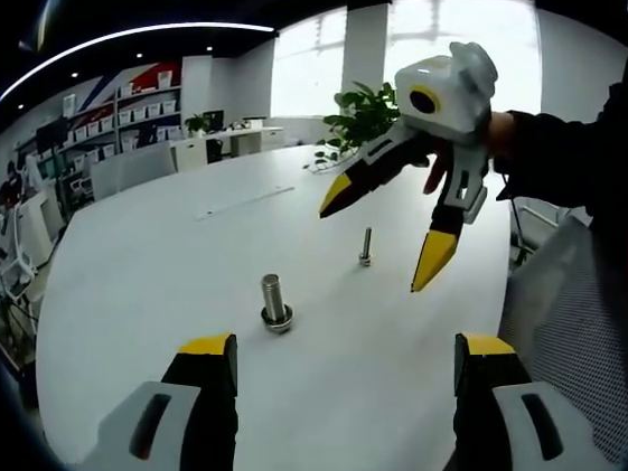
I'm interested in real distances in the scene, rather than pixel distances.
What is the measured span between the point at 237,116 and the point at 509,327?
6.194m

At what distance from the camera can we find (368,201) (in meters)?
0.585

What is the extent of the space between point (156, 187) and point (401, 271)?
887mm

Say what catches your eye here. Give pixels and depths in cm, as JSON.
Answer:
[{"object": "small bolt", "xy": [365, 253], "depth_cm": 34.1}]

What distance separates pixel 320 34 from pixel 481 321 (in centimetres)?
422.0

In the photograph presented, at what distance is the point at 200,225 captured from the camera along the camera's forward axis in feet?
1.540

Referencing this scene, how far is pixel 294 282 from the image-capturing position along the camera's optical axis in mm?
319

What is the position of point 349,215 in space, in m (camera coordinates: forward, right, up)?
(0.509, 0.078, 0.044)

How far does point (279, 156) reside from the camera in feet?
3.716

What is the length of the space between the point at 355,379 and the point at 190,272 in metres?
0.281

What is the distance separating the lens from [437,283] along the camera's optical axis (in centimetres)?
30.6

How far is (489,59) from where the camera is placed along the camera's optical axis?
10.0 cm

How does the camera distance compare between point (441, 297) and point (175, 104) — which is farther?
point (175, 104)

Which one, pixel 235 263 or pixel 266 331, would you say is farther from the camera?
pixel 235 263

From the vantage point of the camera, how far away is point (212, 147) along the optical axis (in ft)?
11.480

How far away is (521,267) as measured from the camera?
28.4 centimetres

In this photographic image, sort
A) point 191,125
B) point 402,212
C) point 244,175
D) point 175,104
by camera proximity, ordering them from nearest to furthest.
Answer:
1. point 402,212
2. point 244,175
3. point 191,125
4. point 175,104

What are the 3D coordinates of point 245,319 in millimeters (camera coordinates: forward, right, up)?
(259, -82, -98)
